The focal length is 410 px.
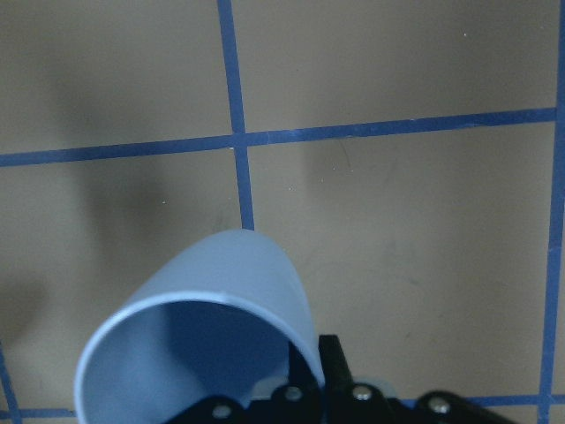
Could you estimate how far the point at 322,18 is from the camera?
0.949 feet

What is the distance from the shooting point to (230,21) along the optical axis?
29.4cm

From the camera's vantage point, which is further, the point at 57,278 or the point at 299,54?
the point at 57,278

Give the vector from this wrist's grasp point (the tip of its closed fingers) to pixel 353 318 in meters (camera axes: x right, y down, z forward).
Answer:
(0.046, 0.031, 0.181)

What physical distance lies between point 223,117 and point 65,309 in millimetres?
218

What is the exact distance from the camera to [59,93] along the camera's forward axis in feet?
1.030

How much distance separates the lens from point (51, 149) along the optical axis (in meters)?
0.325

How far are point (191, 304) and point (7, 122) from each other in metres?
0.228

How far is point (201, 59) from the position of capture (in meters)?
0.301

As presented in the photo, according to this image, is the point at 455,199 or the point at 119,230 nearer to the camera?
the point at 455,199

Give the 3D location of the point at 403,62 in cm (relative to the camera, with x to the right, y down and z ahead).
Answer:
(8.4, -10.7, 29.2)

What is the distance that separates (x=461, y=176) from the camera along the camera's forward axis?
308mm

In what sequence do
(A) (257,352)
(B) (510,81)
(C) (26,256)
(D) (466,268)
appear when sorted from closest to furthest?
(A) (257,352) → (B) (510,81) → (D) (466,268) → (C) (26,256)

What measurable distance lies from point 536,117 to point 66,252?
382 mm

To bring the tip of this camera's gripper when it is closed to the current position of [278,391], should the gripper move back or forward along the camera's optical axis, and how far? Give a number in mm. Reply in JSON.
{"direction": "back", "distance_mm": 46}

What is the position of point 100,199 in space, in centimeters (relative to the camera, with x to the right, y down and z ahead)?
(-14.9, -1.0, 33.1)

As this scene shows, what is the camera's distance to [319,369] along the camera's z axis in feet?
0.423

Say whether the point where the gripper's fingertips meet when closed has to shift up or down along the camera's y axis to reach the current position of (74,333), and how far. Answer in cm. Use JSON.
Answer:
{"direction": "down", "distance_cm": 5.0}

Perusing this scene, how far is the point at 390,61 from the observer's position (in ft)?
0.961

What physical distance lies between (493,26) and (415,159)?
104 mm

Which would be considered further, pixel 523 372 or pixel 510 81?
pixel 523 372

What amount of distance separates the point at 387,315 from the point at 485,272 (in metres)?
0.084

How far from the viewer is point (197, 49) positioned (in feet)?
0.983

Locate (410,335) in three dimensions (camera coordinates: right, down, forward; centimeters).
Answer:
(10.4, 10.2, 34.1)

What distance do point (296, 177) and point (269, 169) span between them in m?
0.022

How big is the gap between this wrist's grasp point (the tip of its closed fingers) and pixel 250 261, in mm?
51

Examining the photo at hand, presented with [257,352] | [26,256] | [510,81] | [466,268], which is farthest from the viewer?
[26,256]
